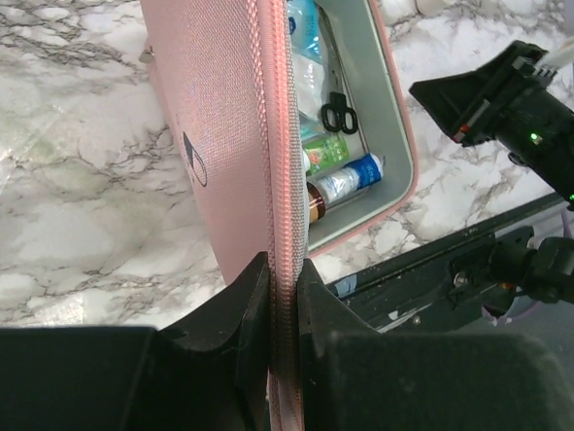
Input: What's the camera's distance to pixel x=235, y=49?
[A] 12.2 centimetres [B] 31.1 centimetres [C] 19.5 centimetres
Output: [A]
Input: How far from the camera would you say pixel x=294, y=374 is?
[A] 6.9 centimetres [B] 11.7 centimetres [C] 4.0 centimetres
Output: [B]
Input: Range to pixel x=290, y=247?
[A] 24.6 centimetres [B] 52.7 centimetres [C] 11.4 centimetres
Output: [C]
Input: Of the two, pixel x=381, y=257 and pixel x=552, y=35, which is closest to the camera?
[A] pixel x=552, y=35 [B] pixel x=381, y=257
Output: [B]
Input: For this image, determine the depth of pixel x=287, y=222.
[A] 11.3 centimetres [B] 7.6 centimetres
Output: [A]
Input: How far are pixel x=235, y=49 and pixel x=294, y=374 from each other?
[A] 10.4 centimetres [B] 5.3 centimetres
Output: [A]
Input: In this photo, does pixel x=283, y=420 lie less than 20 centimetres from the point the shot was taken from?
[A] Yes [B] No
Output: [A]
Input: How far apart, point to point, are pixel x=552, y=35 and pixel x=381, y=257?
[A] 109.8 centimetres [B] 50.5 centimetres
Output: [B]
